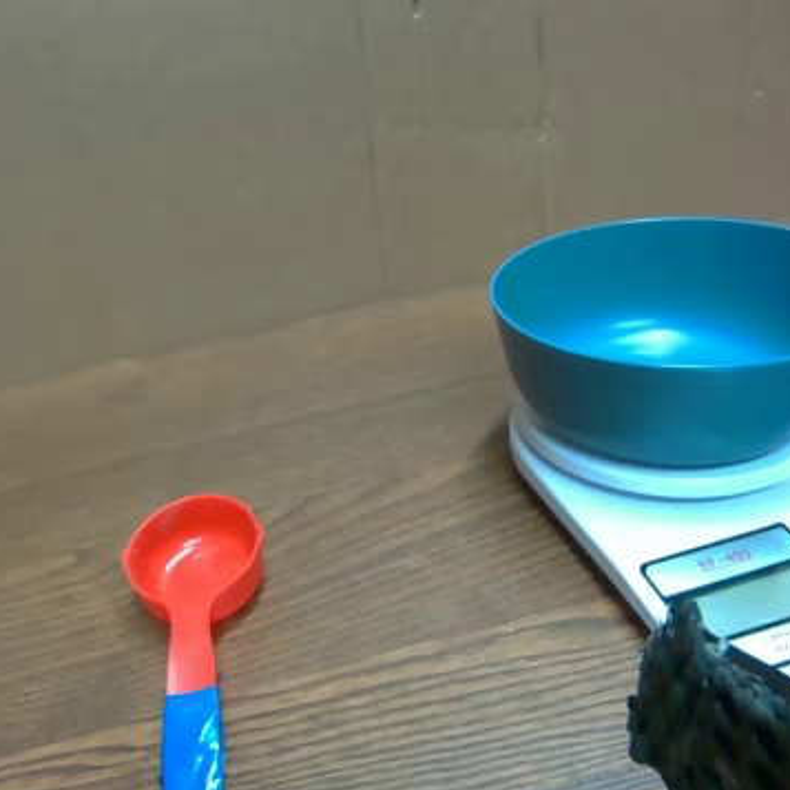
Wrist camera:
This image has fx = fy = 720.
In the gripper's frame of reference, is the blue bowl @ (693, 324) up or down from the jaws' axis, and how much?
6.5 centimetres down.
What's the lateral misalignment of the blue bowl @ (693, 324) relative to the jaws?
21.3 centimetres right.
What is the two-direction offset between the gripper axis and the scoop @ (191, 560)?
5.8 centimetres left / 15.3 centimetres down.
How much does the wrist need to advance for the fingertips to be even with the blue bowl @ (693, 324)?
Around 30.6 centimetres.
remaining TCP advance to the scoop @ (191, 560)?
Around 21.0 centimetres.
